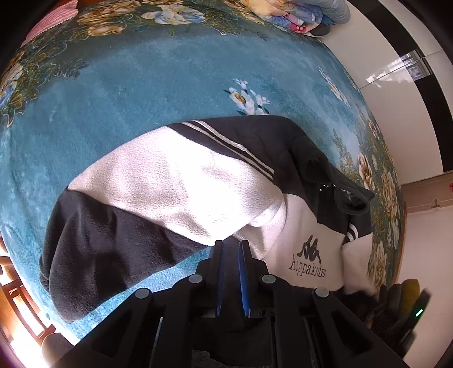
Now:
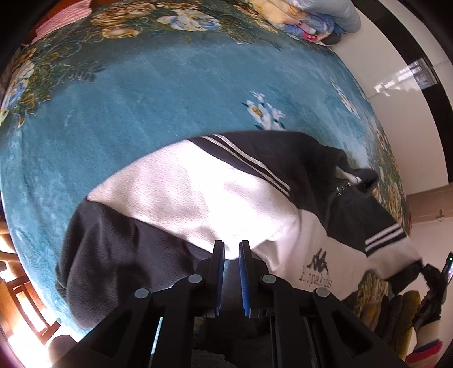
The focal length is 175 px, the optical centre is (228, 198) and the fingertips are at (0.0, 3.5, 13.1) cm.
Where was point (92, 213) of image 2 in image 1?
[72, 202]
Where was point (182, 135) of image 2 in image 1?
[162, 123]
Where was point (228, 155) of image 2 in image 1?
[207, 139]
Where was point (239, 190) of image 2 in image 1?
[219, 173]
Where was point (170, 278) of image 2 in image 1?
[148, 267]
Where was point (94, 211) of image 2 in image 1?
[73, 200]
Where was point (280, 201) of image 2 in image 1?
[263, 185]
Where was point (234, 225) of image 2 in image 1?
[214, 210]
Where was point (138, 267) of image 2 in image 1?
[117, 256]
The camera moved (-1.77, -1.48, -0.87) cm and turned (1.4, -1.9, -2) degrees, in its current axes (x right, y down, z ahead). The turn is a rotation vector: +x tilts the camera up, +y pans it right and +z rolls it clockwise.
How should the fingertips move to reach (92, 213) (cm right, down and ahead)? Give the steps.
Same point in image 1: (72, 202)
Lens distortion: too large to triangulate
Depth by eye ≈ 14.9 cm
Right of the camera ≈ -15.1 cm
Down from the camera ≈ 1.6 cm
From the fingertips = (right, down, depth) - fingertips = (-15.1, 1.6, 14.9) - (0.0, 3.5, 13.1) = (-15.1, -1.9, 1.8) cm
Would the fingertips close on that exact spot? no
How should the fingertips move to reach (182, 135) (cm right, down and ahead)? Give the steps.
Same point in image 1: (162, 123)
Lens distortion: too large to triangulate
Depth by eye ≈ 23.6 cm
Right of the camera ≈ -6.8 cm
Down from the camera ≈ -9.2 cm
From the fingertips = (right, down, depth) - fingertips = (-6.8, -9.2, 23.6) - (0.0, 3.5, 13.1) = (-6.8, -12.7, 10.5) cm
Would the fingertips close on that exact spot? no
